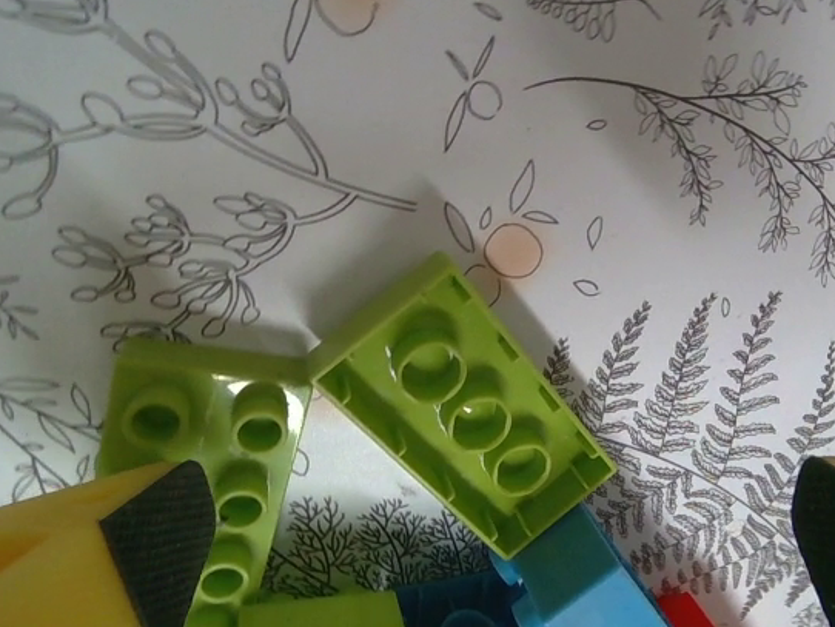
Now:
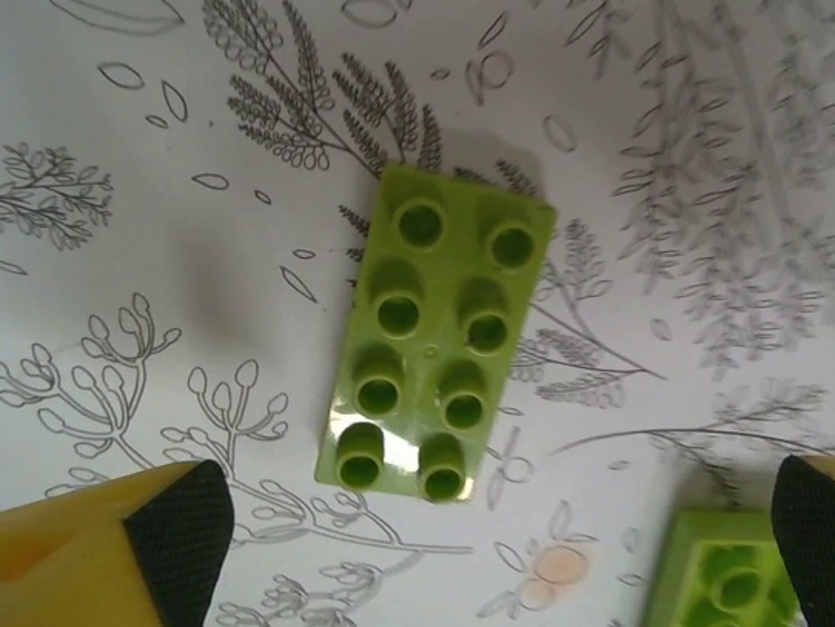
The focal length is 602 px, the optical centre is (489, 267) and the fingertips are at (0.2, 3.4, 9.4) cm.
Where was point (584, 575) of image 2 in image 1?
[537, 268]
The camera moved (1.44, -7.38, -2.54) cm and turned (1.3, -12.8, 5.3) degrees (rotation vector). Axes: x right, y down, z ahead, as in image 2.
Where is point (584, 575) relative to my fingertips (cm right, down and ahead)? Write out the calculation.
Same point in image 1: (537, 268)
Lens distortion: small
With the camera's turn undone = (537, 268) rotated by (-1.3, 12.8, -5.3) degrees = (678, 271)
Parallax in y = 271 - 575 = -304 px
Pixels from centre = 271 - 267 = 4 px
Depth = (focal length × move down - pixels from centre × move ahead) / parallax = (602 × (-7.38) - 4 × (-2.54)) / (-304) = (-4442.76 - (-10.16)) / (-304) = -4432.6 / (-304) = 14.6 cm
Right of the camera = (x - centre x) × depth / focal length = (584 - 489) × 14.6 / 602 = 2.3 cm
Down from the camera = (y - centre y) × depth / focal length = (575 - 267) × 14.6 / 602 = 7.5 cm
Offset = (right, down, depth) - fingertips = (2.3, 7.5, 14.6) - (0.2, 3.4, 9.4) = (2.1, 4.1, 5.2) cm
Between the fingers? no
